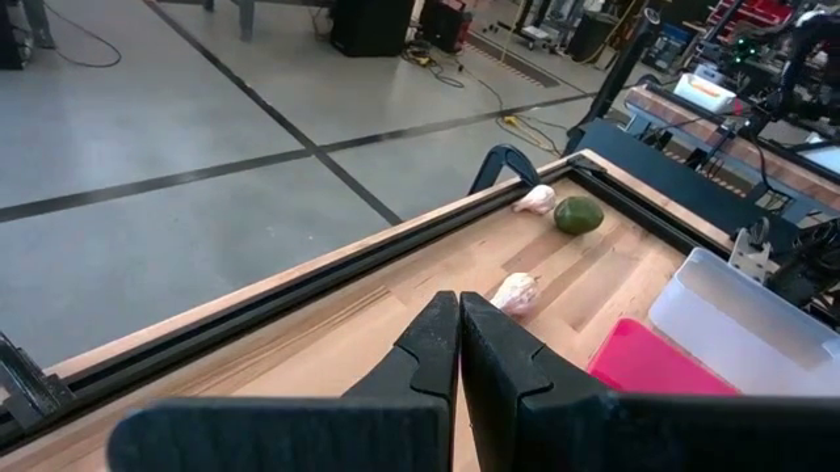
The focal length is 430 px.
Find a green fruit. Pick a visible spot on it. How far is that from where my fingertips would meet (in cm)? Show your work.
Where the fingertips would meet: at (462, 314), depth: about 11.0 cm
Green fruit: at (579, 215), depth: about 59.0 cm
Ahead = object depth - fingertip depth = 59.0 - 11.0 = 48.0 cm
Right of the fingertips: about 20.8 cm
Down from the fingertips: about -5.3 cm
Straight-line distance = sqrt(ahead^2 + right^2 + down^2) = sqrt(48.0^2 + 20.8^2 + (-5.3)^2) = 52.6 cm
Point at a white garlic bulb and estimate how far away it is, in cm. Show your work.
Pixel: (538, 202)
Edge pixels: (520, 199), (554, 199)
Span in pixels = 554 - 520 = 34 px
Real span: about 4.9 cm
Distance = focal length * real span / span in pixels = 430 * 4.9 / 34 = 62.0 cm
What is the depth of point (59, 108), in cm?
185.1
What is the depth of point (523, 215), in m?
0.61
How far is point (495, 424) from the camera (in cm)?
7.1
